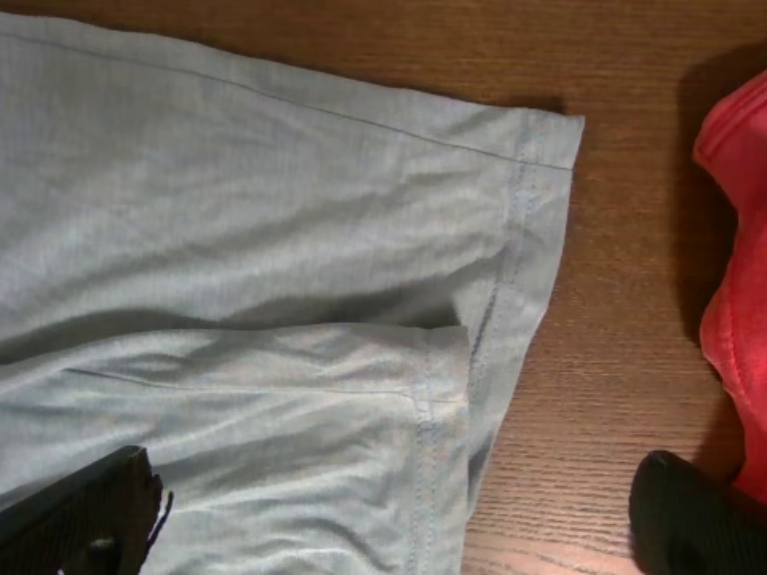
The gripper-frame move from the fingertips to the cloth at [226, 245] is 6.7cm to the left, 0.0cm up and 12.2cm forward.
